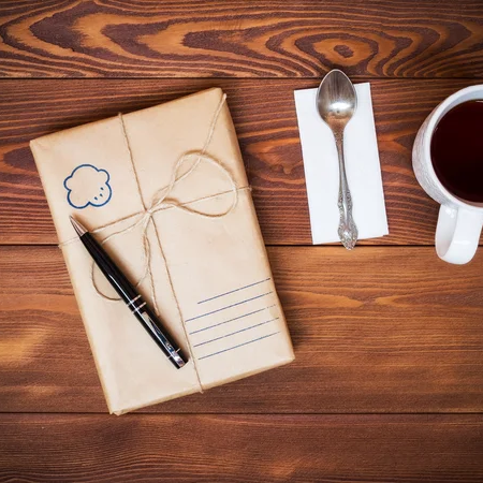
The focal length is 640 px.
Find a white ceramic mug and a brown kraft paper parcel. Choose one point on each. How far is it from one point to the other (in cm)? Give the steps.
White ceramic mug: pixel (465, 210), depth: about 44.1 cm
Brown kraft paper parcel: pixel (166, 246), depth: about 47.6 cm
Difference across the image: about 21.0 cm
Depth difference = 47.6 - 44.1 = 3.5 cm
Distance = sqrt(difference across the image^2 + depth difference^2) = sqrt(21.0^2 + 3.5^2) = 21.3 cm
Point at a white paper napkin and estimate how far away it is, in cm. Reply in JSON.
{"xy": [330, 169], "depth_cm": 50.1}
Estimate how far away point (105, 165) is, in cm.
47.2
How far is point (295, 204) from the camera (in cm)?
50.4
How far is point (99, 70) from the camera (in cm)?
50.2
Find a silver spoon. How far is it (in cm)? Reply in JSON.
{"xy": [337, 120], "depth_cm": 49.2}
